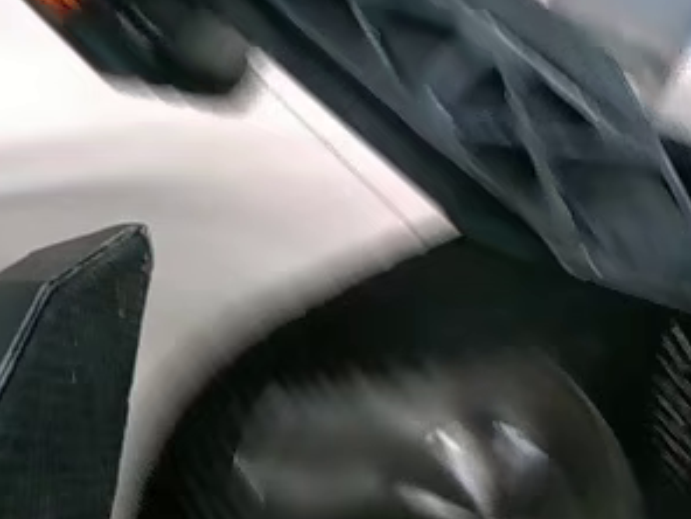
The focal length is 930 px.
Prompt: Say the depth of the surface at (96, 57).
Response: 5.8 inches

Prompt: How far is the surface at (64, 344) from me, looking through this camera?
Response: 3.1 inches

Prompt: From this vantage point, how far off is the surface at (570, 213)?
Response: 4.2 inches

